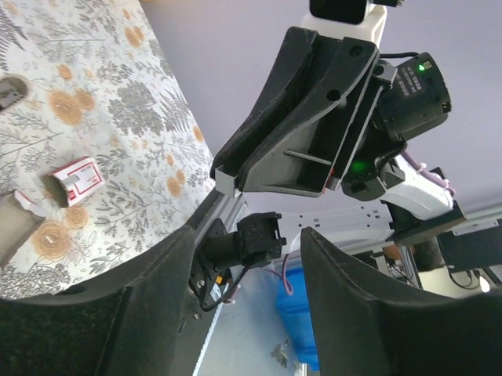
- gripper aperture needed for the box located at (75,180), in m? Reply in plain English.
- The breadth of the box located at (75,180) is about 0.042m.
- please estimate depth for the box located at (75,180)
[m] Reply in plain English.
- The box located at (75,180) is at a depth of 0.339m.
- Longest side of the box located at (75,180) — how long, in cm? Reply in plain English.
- Taking its longest dimension, the box located at (75,180) measures about 6.2cm.
